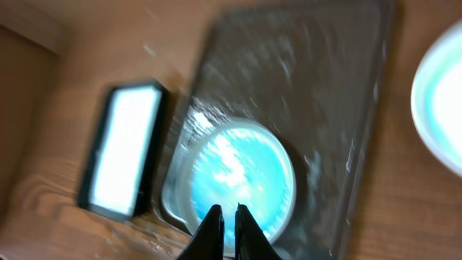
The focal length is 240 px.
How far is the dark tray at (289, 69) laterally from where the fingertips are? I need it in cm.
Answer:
9.0 centimetres right.
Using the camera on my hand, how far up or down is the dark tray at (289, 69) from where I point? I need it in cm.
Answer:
0.6 centimetres up.
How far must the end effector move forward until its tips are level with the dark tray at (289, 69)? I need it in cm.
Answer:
28.7 centimetres.
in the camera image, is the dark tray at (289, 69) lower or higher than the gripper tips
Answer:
Higher.
